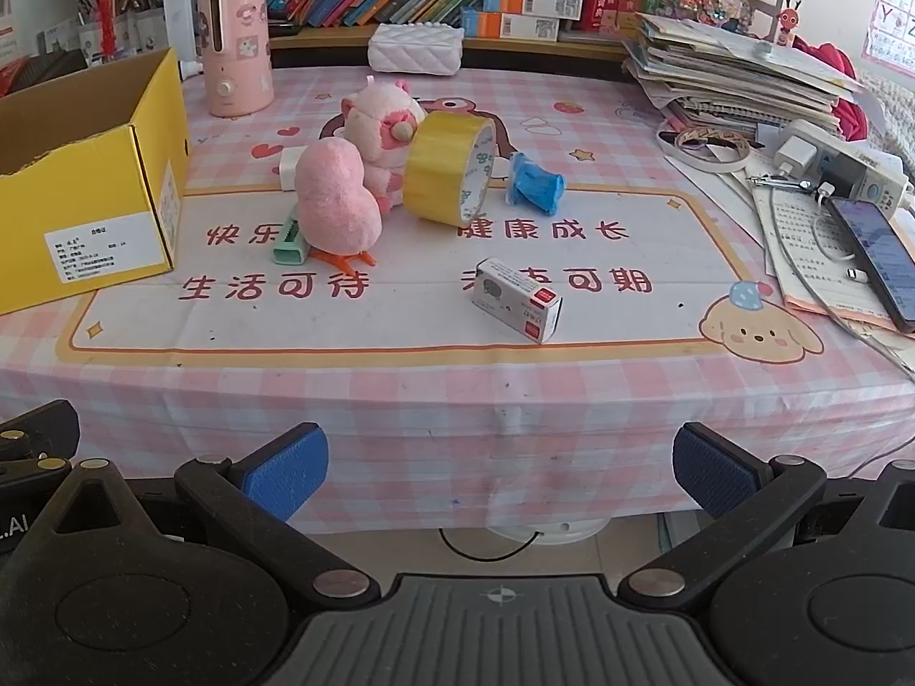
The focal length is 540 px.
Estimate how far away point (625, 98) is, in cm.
68.7
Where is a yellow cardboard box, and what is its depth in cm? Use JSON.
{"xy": [64, 177], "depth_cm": 25.4}
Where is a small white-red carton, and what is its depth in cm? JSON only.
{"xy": [507, 294], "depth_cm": 31.8}
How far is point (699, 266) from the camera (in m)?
0.398
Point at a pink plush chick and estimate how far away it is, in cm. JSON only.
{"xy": [339, 219], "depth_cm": 32.2}
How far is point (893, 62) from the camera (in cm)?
97.9
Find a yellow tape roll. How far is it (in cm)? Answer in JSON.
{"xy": [451, 154], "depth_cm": 35.1}
